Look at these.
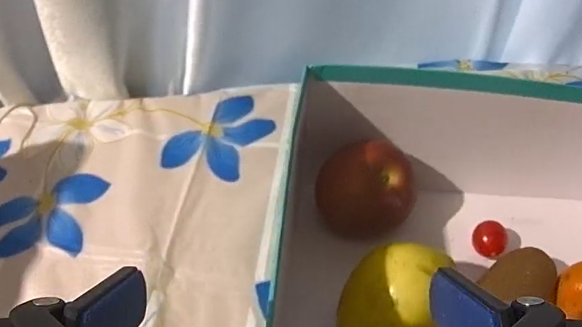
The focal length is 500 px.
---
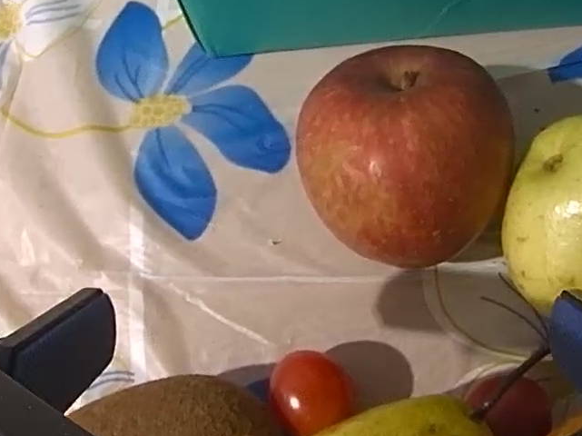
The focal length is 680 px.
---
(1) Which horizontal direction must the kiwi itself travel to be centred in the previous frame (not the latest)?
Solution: left
